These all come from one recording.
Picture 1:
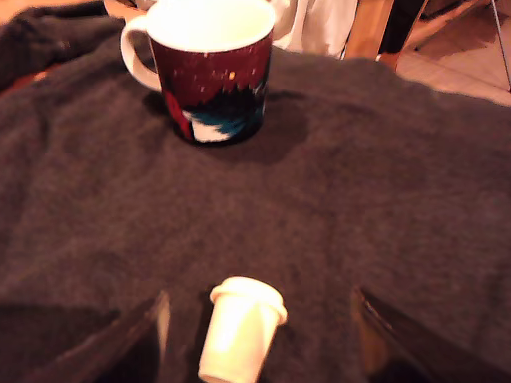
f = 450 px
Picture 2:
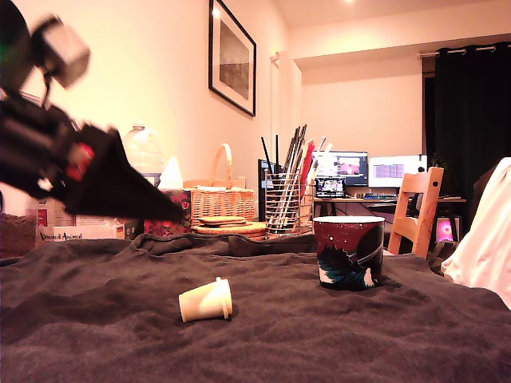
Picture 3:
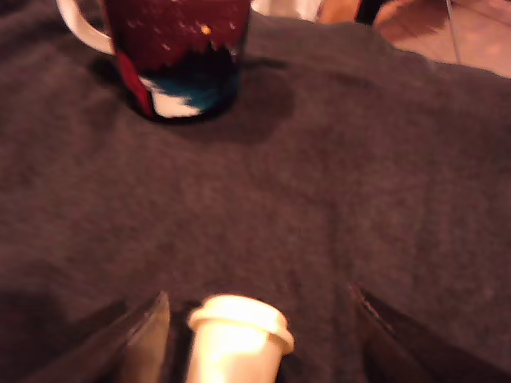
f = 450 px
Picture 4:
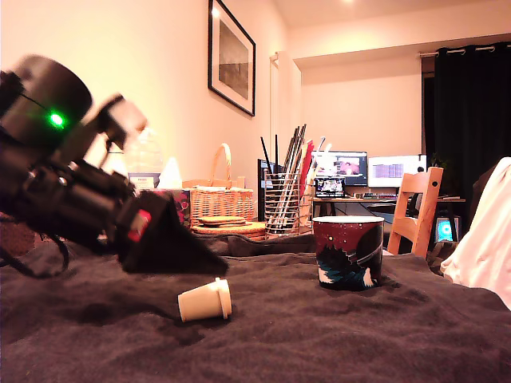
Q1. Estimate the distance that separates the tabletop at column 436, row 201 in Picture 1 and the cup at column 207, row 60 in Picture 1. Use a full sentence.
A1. The real-world distance between the tabletop at column 436, row 201 in Picture 1 and the cup at column 207, row 60 in Picture 1 is approximately 163 mm.

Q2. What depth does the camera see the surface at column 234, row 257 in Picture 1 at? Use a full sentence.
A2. The camera depth at the surface at column 234, row 257 in Picture 1 is 249 mm.

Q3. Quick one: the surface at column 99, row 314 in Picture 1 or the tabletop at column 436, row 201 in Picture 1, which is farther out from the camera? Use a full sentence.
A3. Depth comparison of the tabletop at column 436, row 201 in Picture 1 and the surface at column 99, row 314 in Picture 1: the farther is the tabletop at column 436, row 201 in Picture 1.

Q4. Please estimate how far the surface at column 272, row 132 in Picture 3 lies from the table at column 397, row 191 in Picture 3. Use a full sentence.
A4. The estimated distance from the table at column 397, row 191 in Picture 3 to the surface at column 272, row 132 in Picture 3 is 74 mm.

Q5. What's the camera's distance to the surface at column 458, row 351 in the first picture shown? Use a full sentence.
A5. The surface at column 458, row 351 in the first picture shown lies at roughly 90 mm from the camera.

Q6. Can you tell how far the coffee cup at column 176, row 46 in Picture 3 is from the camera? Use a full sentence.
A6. The distance between the lens and the coffee cup at column 176, row 46 in Picture 3 is 221 mm.

